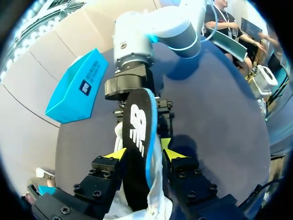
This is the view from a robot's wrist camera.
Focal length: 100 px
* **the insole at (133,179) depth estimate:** 9 cm
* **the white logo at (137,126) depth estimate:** 10 cm
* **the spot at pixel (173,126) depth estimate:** 23 cm
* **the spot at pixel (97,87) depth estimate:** 41 cm
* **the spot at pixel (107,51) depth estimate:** 68 cm
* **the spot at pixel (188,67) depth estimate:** 31 cm
